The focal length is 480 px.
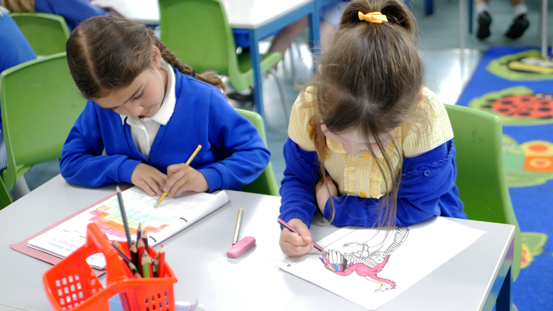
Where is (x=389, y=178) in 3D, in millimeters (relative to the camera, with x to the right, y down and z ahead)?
(233, 48, 996)

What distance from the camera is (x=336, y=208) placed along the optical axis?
0.98 m

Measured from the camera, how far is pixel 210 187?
3.78ft

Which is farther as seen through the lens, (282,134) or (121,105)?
(282,134)

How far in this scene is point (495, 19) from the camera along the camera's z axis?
4.59 m

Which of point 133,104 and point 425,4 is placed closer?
point 133,104

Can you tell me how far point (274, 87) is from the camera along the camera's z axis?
3.74m

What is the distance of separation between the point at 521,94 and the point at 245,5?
1819 mm

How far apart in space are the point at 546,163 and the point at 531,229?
579 millimetres

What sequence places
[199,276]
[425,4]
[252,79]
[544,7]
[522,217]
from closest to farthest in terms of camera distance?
[199,276] → [522,217] → [252,79] → [544,7] → [425,4]

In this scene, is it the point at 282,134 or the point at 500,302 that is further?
the point at 282,134

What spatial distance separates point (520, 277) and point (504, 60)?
245 cm

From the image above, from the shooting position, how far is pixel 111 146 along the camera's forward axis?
1.32 meters

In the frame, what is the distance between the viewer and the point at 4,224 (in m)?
1.07

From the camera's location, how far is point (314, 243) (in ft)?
2.97

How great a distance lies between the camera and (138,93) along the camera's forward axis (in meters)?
1.13

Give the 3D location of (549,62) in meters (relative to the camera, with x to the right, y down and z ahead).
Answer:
(1.95, -0.66, 3.46)

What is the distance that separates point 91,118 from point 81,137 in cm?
7

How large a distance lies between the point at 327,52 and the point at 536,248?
53.9 inches

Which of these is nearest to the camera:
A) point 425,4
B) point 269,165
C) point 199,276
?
point 199,276

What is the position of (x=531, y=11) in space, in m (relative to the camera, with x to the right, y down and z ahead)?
(2.44, -1.37, 4.62)

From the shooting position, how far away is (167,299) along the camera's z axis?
742mm

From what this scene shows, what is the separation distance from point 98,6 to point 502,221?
8.91 feet
